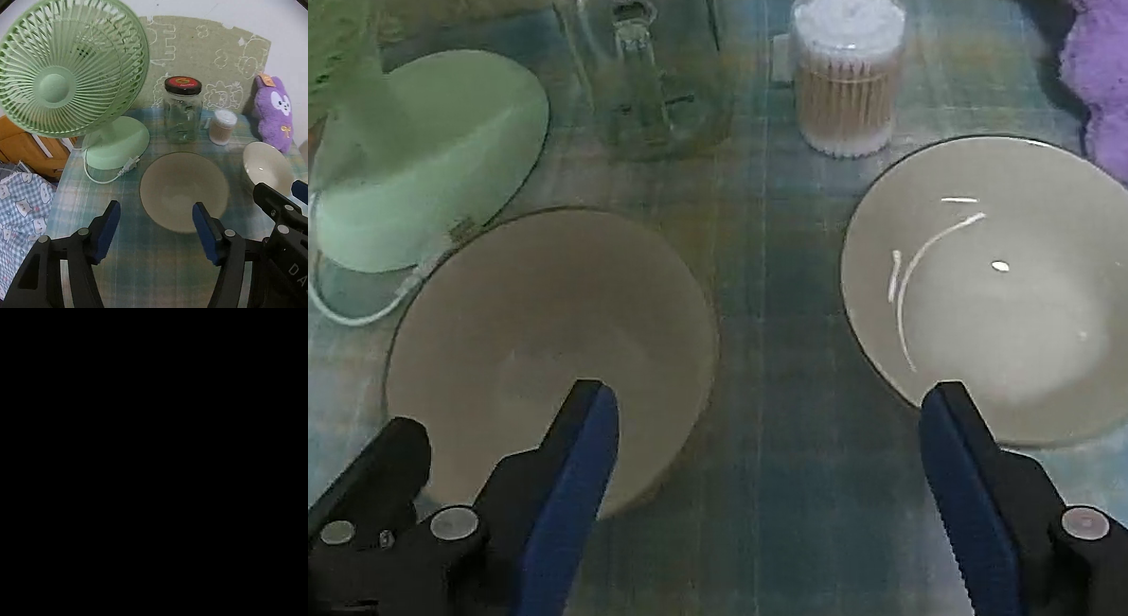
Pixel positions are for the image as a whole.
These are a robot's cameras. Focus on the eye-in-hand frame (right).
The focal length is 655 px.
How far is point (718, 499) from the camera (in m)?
0.243
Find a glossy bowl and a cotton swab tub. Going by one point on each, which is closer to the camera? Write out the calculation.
Glossy bowl: pixel (1011, 289), depth ≈ 25.5 cm
Cotton swab tub: pixel (847, 71), depth ≈ 29.2 cm
Compare the depths: 25.5 < 29.2
Closer to the camera: glossy bowl
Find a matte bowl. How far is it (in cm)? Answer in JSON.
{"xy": [550, 342], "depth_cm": 25.1}
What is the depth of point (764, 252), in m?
0.310
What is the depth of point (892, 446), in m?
0.250
